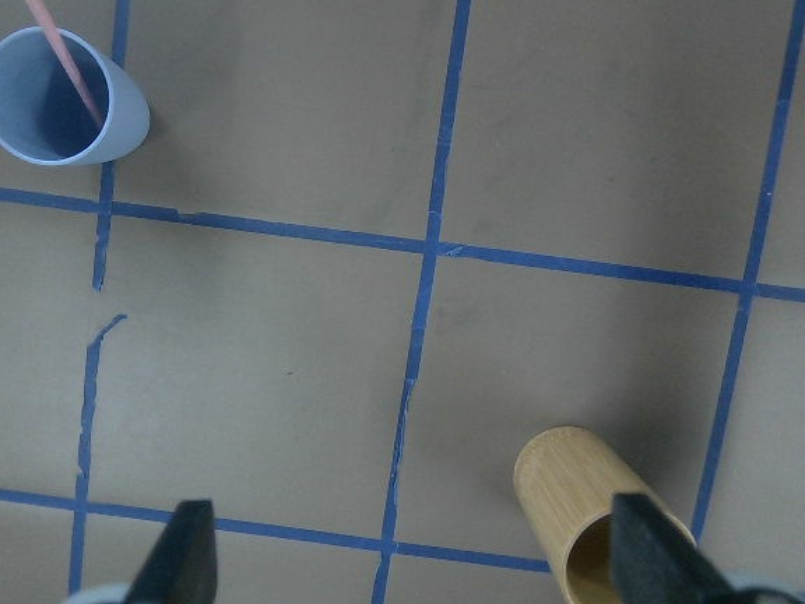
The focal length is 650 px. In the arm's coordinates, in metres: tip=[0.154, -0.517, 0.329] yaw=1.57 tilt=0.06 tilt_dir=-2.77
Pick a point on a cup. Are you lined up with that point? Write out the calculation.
Cup: pixel (32, 108)
Where the gripper would land: (387, 326)
Gap right in the image: about -0.227 m
Gap up in the image: about 0.157 m
Image right, in the arm's axes = (cos(yaw), sin(yaw)) = (cos(1.57), sin(1.57)) = (0.001, 1.000)
Image up, in the arm's axes = (-sin(yaw), cos(yaw)) = (-1.000, 0.001)
Move = gap right * image right + gap up * image up = -0.227 * (0.001, 1.000) + 0.157 * (-1.000, 0.001) = (-0.157, -0.227) m
Goal = tip + move = (0.154, -0.517) + (-0.157, -0.227) = (-0.003, -0.744) m
Length of the move = sqrt((-0.157)^2 + (-0.227)^2) = 0.276 m
Lined up (within 0.02 m)? 0.276 >= 0.02, so no
